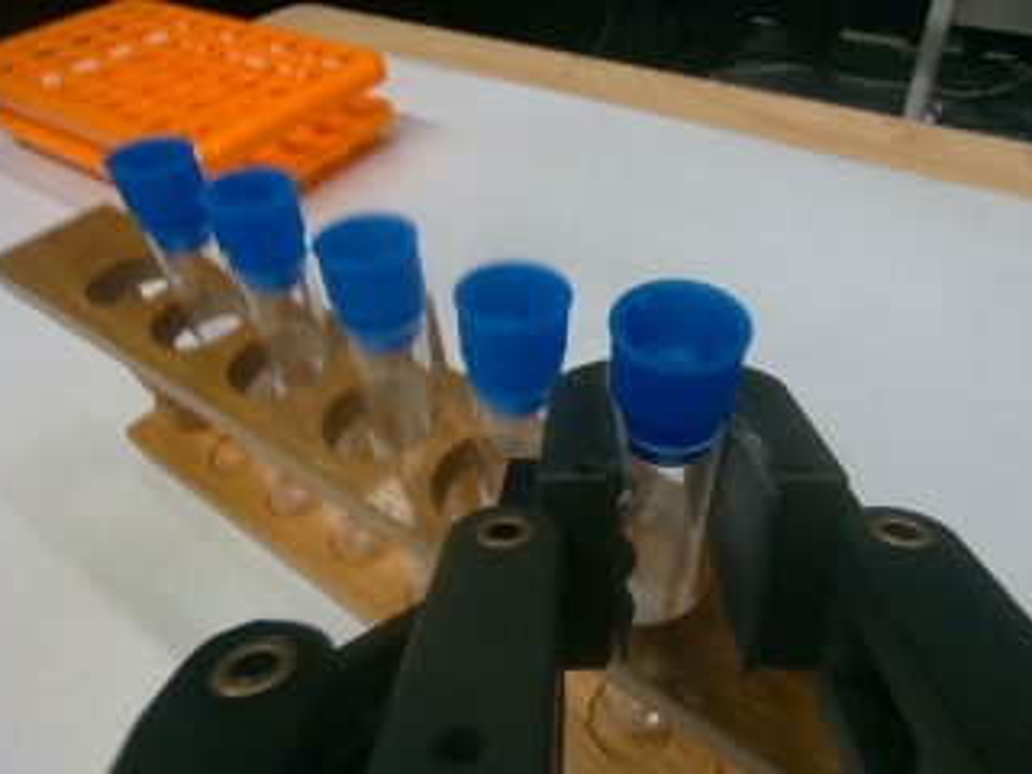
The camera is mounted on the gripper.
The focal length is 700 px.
Prompt: The blue cap located at (514, 298) — how wide is it in reality?
Response: 1.2cm.

Prompt: Quick one: depth of the orange rack?
A: 58.7cm B: 38.0cm C: 24.6cm
Response: B

Prompt: Estimate the real-world distance between the orange rack located at (140, 69) and the blue cap located at (514, 298).
A: 26.9cm B: 41.3cm
Response: B

Prompt: What is the length of the blue cap located at (514, 298) at its widest or tallest, whichever is longer?
A: 1.8cm B: 10.8cm C: 3.3cm D: 6.0cm
Response: A

